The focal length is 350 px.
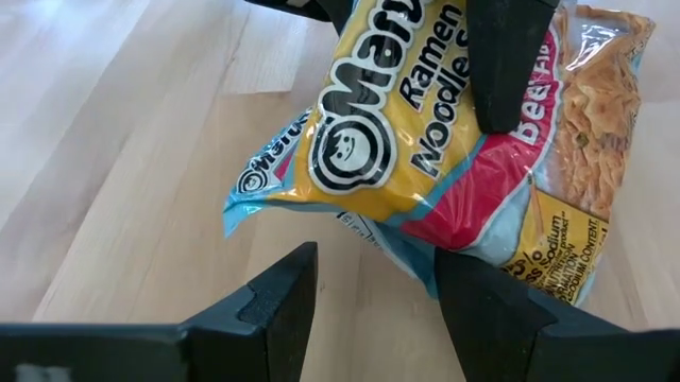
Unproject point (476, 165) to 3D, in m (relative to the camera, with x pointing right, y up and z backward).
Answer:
(0.037, 0.008, -0.094)

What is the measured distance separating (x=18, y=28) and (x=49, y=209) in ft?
0.785

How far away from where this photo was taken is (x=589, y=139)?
0.337 feet

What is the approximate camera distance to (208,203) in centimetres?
16.8

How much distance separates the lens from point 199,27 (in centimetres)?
25.4

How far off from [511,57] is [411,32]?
2.7 centimetres

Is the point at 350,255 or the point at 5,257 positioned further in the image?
the point at 5,257

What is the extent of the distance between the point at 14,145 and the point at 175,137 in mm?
118

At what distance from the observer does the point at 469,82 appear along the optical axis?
0.098m

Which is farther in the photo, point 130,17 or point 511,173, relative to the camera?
point 130,17

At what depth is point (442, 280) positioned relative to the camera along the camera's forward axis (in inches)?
3.86

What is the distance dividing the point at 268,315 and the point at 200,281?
10.0 centimetres

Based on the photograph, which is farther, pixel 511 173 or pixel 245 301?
pixel 511 173

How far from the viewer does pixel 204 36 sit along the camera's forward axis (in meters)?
0.246

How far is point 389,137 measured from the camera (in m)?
0.089

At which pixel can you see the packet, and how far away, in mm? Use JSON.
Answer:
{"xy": [446, 139], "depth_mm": 94}

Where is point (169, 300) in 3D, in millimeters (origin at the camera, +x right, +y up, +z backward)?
(-74, -45, -146)

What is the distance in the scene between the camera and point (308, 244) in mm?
103
